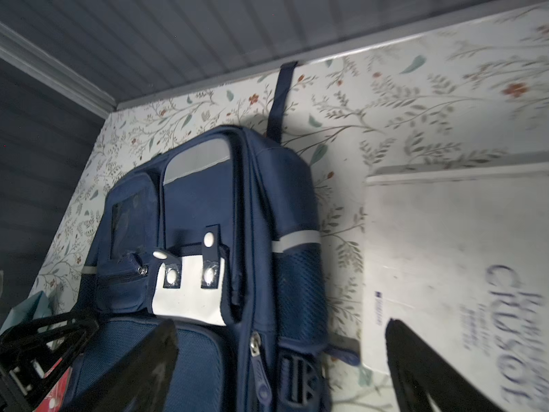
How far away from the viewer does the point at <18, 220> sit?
It's 55.2cm away.
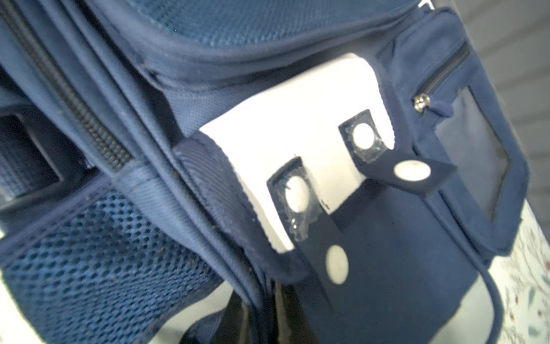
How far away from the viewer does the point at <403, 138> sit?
It's 12.0cm away.
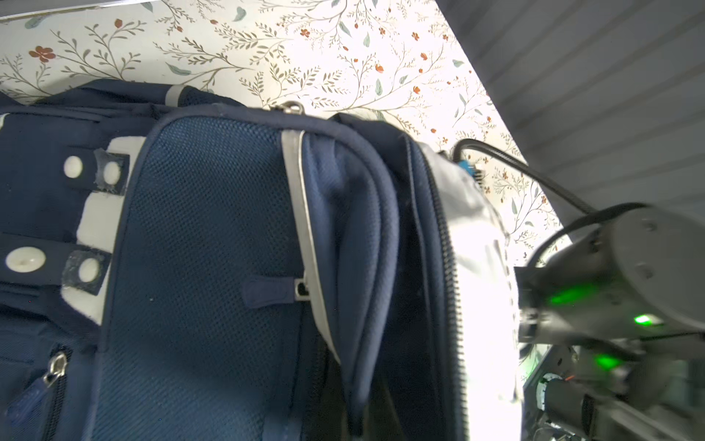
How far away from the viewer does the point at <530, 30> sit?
It's 45.5cm away.
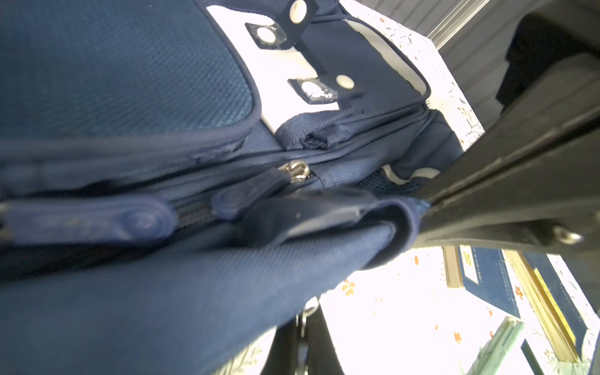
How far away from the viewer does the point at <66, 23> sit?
It's 7.0cm away.
